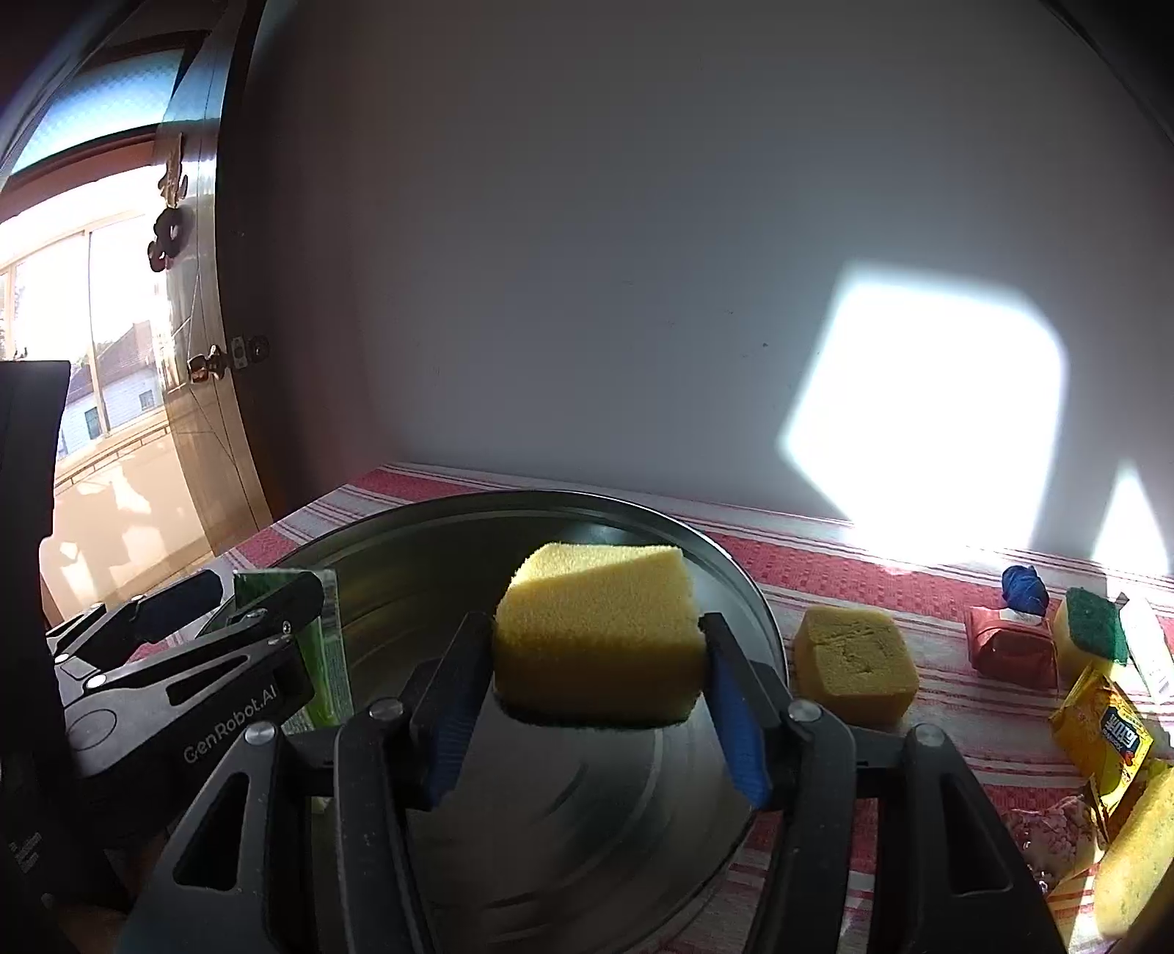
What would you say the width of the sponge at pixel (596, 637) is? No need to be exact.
around 52 mm

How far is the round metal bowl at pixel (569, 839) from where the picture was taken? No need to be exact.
around 136 mm

